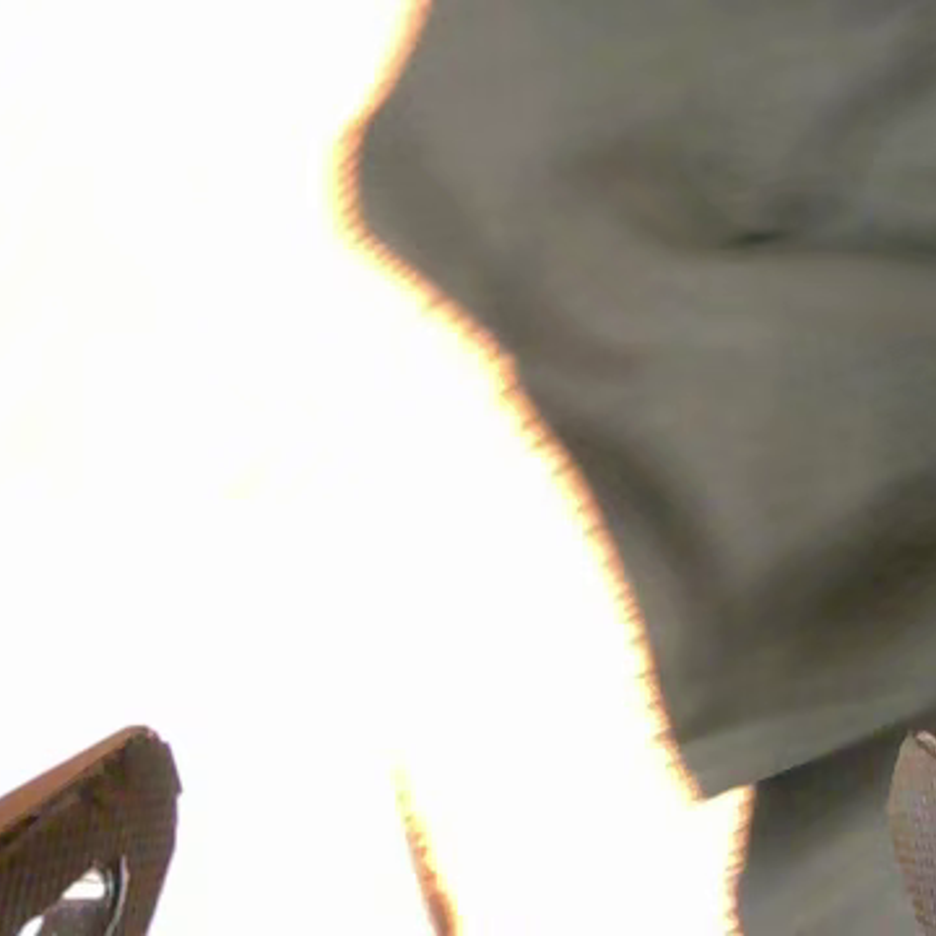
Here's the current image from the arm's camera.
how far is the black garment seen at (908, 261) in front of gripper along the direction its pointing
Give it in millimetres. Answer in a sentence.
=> In the gripper's forward direction, the gap from the tips to the black garment seen at (908, 261) measures 113 millimetres.
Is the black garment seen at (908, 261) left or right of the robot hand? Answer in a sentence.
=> To bring the tool in line with the black garment seen at (908, 261), nudge it right.
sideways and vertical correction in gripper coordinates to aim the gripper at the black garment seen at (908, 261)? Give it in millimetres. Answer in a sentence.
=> To center the black garment seen at (908, 261) on the tool axis, the gripper moves 81 millimetres right and 36 millimetres up.
